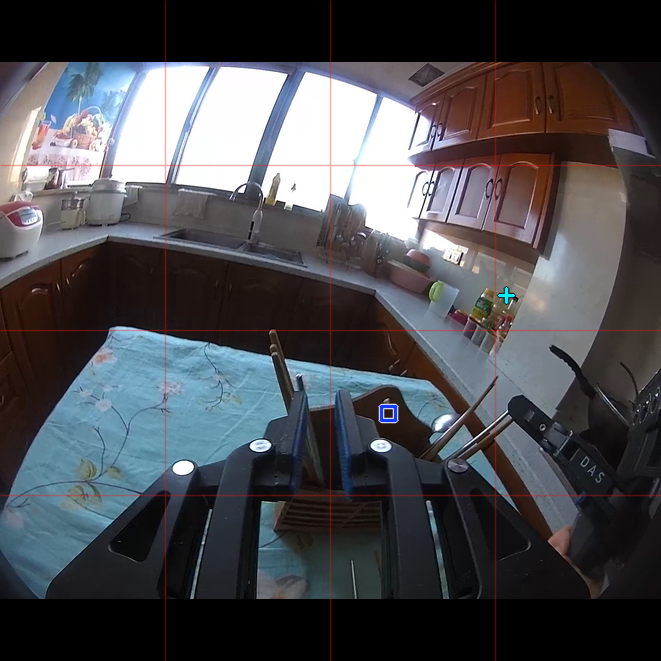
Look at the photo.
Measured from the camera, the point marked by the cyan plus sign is 974 millimeters away.
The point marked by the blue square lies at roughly 222 millimeters from the camera.
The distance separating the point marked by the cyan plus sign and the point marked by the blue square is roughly 1156 millimeters.
